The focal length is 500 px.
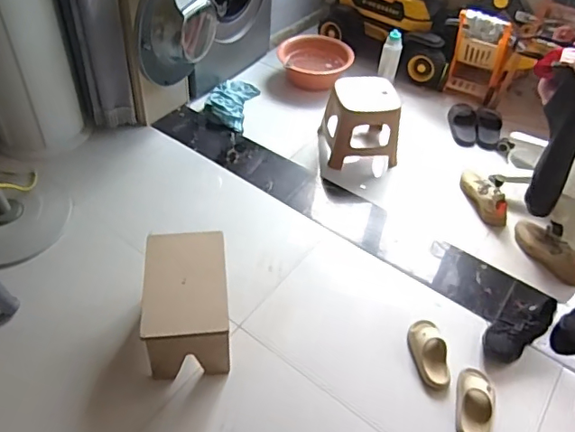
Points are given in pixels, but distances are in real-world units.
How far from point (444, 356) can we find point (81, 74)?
1573 mm

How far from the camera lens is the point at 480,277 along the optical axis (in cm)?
168.2

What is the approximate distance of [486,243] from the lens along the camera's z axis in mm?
1859

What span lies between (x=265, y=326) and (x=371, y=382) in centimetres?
33.2

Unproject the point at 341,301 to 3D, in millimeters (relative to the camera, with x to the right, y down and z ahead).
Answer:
(164, 260, 1583)

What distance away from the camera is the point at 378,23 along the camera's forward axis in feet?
8.23

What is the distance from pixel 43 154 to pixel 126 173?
41.3 cm

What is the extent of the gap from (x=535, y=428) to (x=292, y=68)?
1.64 metres

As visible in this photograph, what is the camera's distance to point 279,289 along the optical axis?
159.8 cm

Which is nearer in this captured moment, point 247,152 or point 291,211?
point 291,211

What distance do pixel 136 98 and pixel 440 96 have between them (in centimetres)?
139.8

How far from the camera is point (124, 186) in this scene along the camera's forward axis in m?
1.78

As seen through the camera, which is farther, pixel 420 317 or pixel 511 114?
pixel 511 114

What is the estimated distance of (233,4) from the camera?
2219 mm

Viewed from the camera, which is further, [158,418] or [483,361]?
[483,361]

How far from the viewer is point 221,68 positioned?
233.1 cm

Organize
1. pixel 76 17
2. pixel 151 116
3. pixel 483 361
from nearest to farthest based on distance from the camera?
pixel 483 361, pixel 76 17, pixel 151 116

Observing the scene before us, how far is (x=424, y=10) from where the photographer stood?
236.4 centimetres

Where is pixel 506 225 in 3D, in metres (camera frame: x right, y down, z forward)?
(0.774, 0.030, 1.850)

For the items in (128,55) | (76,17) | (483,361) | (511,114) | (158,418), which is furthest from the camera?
(511,114)

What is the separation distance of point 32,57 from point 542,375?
1.92 m

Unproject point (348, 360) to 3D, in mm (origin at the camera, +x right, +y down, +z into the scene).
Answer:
(173, 410, 1488)

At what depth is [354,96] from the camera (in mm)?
1954
